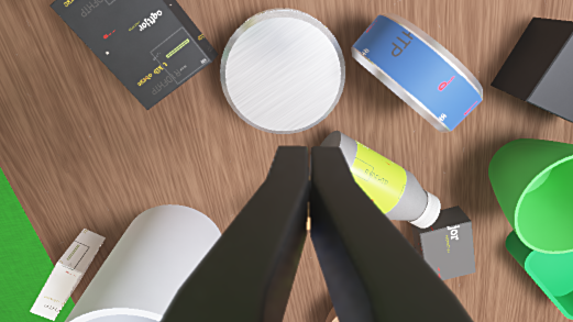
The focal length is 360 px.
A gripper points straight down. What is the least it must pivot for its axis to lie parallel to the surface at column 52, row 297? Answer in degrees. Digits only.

90

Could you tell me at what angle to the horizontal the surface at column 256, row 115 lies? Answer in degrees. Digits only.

1

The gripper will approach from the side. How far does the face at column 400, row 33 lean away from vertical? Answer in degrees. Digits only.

37

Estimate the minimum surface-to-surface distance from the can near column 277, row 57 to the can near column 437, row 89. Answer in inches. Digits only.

0.2

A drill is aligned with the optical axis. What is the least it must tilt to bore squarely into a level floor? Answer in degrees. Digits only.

26

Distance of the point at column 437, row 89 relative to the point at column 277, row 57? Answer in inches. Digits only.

4.0

